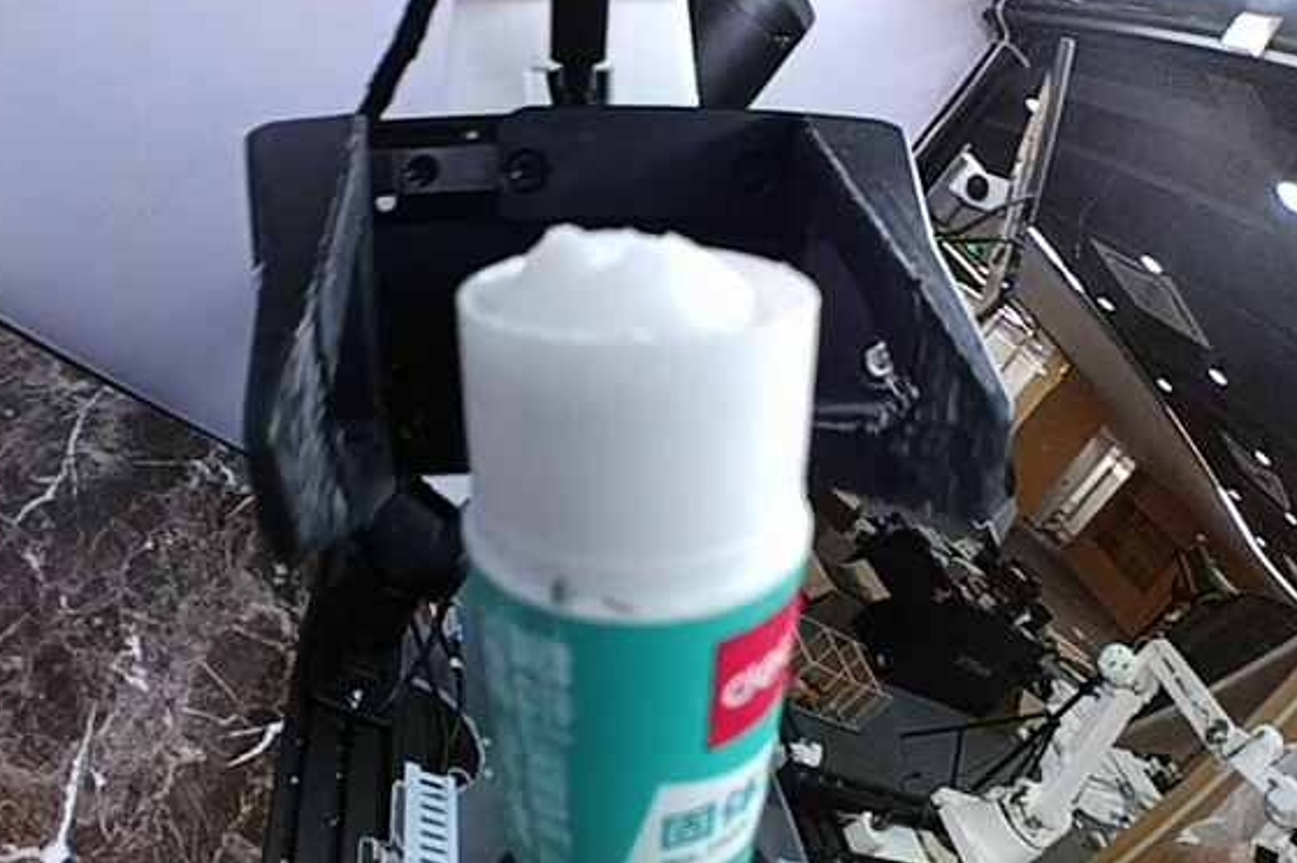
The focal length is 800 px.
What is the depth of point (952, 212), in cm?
69.1
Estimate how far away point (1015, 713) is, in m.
3.642
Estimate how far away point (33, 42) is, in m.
0.498
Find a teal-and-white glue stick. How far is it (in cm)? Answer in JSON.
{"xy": [636, 365], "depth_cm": 3.9}
